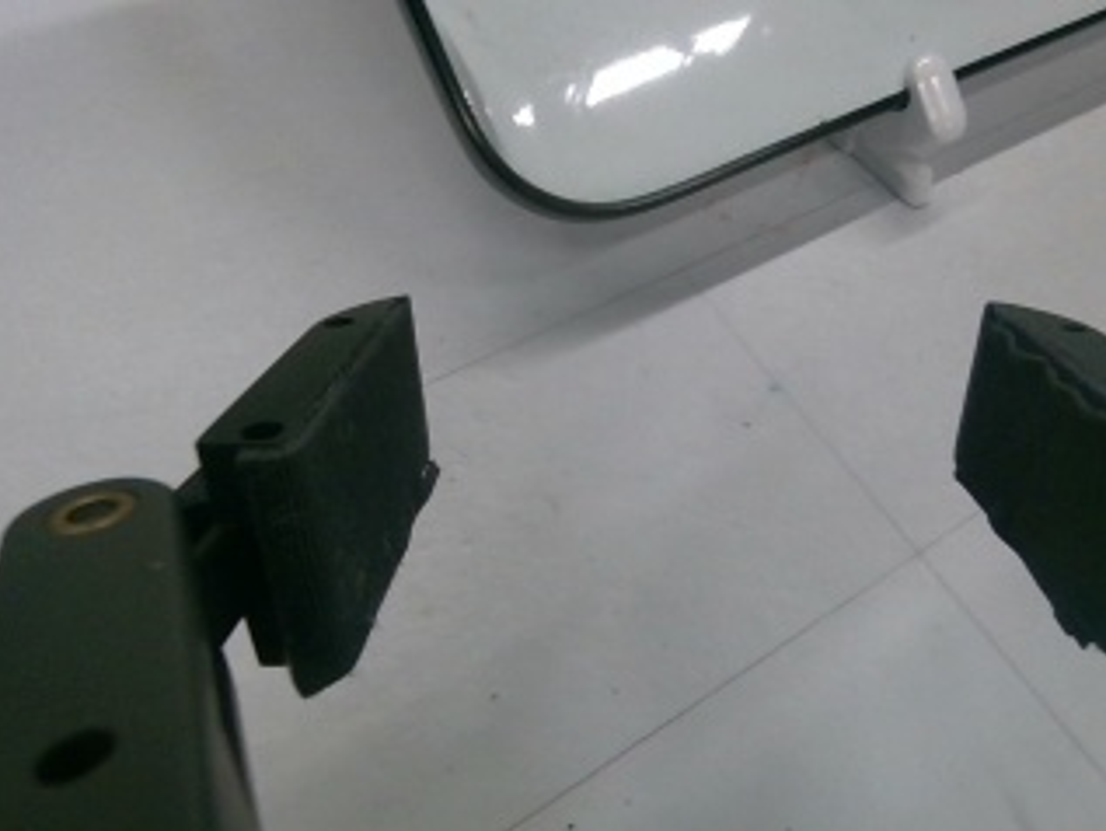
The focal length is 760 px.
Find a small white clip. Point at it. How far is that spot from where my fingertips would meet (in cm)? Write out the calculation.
Where the fingertips would meet: at (682, 386), depth ~ 10.8 cm
Small white clip: at (898, 141), depth ~ 20.5 cm
Forward = object depth - fingertip depth = 20.5 - 10.8 = 9.7 cm
Right of the fingertips ~ 6.3 cm
Down from the fingertips ~ -7.1 cm
Total distance = sqrt(forward**2 + right**2 + down**2) = sqrt(9.7**2 + 6.3**2 + (-7.1)**2) = 13.6 cm
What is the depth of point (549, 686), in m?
0.14
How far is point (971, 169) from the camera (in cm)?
22.6
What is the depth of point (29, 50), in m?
0.24
